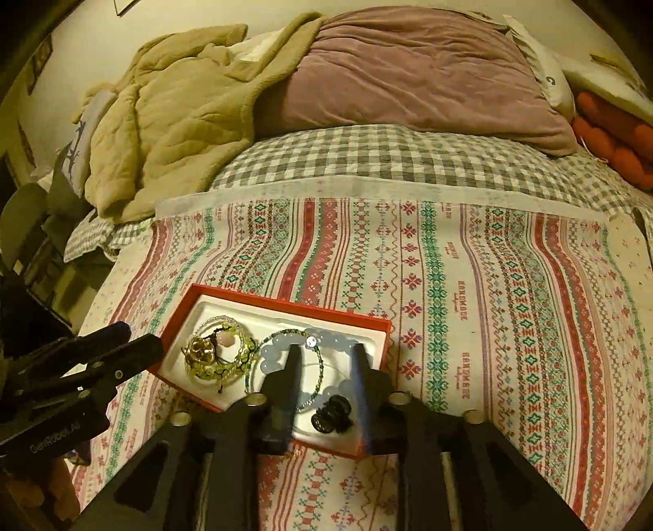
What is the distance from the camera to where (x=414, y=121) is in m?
0.409

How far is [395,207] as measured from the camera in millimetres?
278

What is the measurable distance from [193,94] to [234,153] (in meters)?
0.322

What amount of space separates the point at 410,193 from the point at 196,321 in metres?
0.274

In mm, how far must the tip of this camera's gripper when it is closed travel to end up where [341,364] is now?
43

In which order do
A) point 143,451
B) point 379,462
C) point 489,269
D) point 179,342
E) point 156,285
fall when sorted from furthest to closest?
point 156,285
point 489,269
point 179,342
point 379,462
point 143,451

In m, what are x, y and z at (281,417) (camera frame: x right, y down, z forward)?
(-0.015, 0.043, 0.075)

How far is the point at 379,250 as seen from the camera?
0.275 meters

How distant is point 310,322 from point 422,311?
0.103 metres

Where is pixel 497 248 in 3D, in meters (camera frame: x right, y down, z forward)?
(0.198, -0.045, 0.244)

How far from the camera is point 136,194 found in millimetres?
442

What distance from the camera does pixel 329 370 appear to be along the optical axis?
16.7 centimetres

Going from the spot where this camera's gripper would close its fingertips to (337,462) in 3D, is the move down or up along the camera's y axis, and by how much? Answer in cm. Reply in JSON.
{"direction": "down", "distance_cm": 9.2}

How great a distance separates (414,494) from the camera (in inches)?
1.57

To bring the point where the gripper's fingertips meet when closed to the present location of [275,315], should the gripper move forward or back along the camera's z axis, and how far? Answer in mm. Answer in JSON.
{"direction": "forward", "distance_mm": 61}

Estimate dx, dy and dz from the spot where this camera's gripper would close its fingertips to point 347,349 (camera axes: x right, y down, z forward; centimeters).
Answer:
(1.2, 0.6, 4.0)

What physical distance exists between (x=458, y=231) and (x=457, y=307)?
10.9 cm

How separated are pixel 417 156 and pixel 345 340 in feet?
0.947

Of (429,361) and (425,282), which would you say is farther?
(425,282)

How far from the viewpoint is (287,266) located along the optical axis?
0.886ft

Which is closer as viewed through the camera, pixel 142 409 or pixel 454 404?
pixel 454 404

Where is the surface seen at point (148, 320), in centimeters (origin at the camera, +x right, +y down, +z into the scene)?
(-22.6, 4.1, 25.7)

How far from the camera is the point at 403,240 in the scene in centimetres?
28.1

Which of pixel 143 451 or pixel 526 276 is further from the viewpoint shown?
pixel 526 276

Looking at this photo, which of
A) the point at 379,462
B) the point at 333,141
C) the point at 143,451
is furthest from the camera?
the point at 333,141

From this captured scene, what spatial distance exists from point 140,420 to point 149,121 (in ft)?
2.345

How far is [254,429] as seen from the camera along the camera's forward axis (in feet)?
0.226
